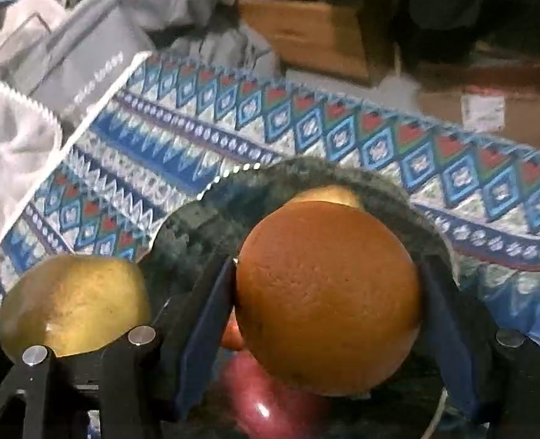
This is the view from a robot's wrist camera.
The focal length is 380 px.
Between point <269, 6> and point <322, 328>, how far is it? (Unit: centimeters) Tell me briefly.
approx 82.2 cm

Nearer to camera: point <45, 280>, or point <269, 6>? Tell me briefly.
Point <45, 280> is closer.

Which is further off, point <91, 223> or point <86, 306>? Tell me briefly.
Point <91, 223> is farther.

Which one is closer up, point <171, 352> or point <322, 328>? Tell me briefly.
Looks like point <171, 352>.

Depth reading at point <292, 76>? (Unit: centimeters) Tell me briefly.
The camera is 90.4 cm from point <292, 76>.

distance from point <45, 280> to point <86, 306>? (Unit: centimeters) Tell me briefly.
~2.4 cm

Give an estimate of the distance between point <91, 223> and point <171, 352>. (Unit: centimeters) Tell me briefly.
Roughly 36.4 cm in a straight line.

